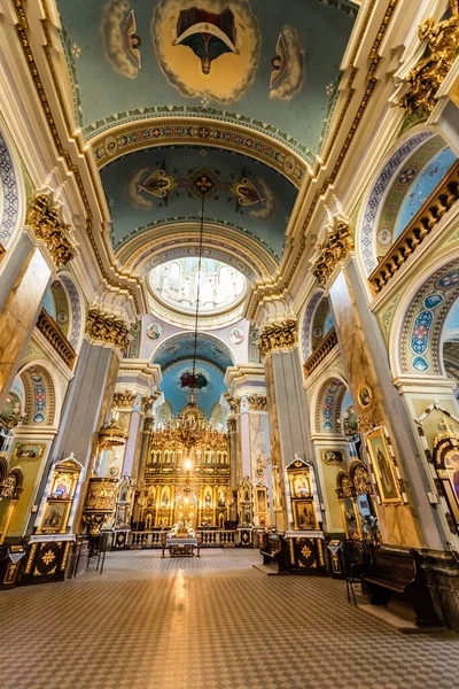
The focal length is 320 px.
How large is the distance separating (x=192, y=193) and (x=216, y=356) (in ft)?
47.1

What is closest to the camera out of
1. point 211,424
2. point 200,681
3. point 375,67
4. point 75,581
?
point 200,681

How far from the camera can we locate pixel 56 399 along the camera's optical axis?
8.26 metres

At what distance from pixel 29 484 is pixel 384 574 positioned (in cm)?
751

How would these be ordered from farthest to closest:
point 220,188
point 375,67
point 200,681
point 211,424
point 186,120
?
point 211,424
point 220,188
point 186,120
point 375,67
point 200,681

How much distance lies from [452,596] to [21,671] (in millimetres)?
4754

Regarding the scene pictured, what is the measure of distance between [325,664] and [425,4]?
28.3 feet

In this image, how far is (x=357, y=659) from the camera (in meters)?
3.12

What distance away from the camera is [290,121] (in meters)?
8.59

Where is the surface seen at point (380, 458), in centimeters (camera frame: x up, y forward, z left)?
(-191, 532, -252)

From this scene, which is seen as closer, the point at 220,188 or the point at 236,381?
the point at 220,188

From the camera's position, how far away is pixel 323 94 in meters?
7.72

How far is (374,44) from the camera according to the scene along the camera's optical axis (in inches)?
220

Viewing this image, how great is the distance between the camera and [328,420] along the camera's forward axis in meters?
9.26

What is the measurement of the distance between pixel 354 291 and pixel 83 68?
7.93 meters

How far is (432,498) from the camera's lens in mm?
4473

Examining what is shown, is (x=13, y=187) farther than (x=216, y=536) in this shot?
No

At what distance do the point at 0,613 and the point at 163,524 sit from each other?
17114mm

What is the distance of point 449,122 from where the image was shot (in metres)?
4.23

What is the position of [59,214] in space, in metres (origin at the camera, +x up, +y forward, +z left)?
(2.83, 6.92, 3.71)

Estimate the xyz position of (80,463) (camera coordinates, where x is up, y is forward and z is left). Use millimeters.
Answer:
(-3042, 8148, 3807)

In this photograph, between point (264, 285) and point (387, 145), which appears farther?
point (264, 285)

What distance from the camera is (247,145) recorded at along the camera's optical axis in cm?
959
